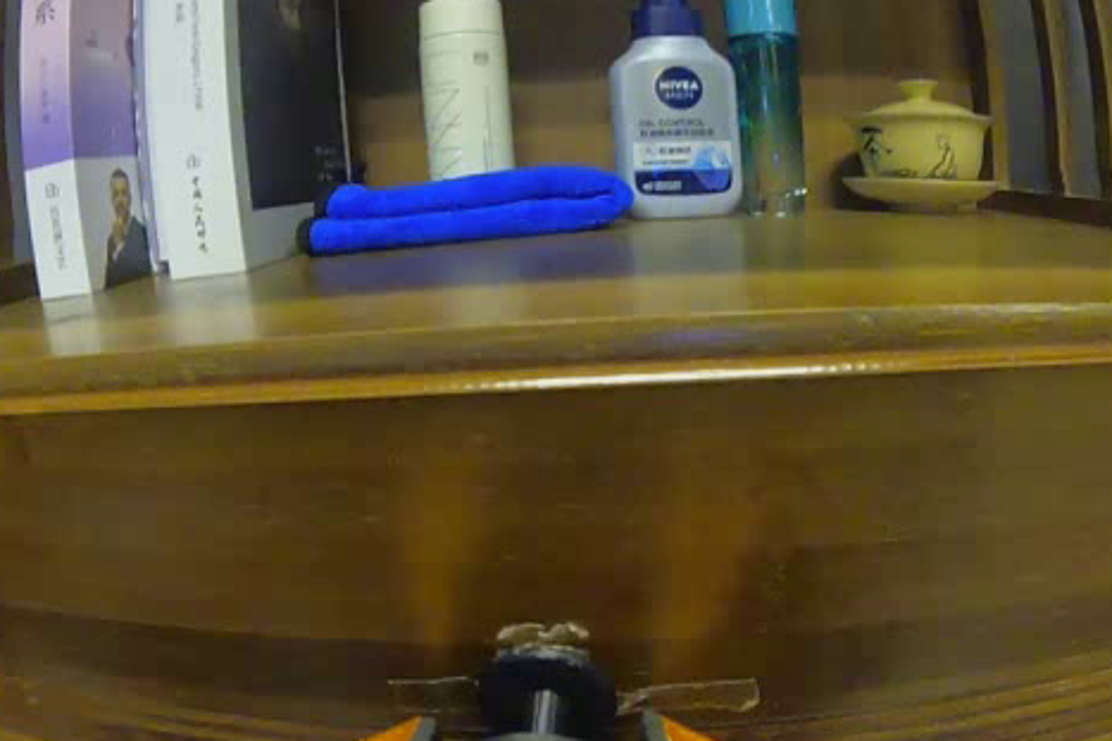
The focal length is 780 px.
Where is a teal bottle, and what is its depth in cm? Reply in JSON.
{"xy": [765, 89], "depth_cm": 34.7}
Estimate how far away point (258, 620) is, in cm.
14.7
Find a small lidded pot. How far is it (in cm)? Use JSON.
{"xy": [920, 144], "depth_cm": 35.0}
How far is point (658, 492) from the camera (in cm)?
13.0
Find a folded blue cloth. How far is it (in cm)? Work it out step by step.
Position in the image: (467, 208)
Opposite edges: (313, 222), (629, 192)
Size in pixels = √((629 − 313)² + (222 − 192)²) = 317 px
True size ≈ 13.1 cm
Depth = focal length × true size / size in pixels = 780 × 13.1 / 317 = 32.2 cm
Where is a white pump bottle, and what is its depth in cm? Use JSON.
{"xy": [465, 53], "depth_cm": 33.5}
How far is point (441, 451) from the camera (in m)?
0.130
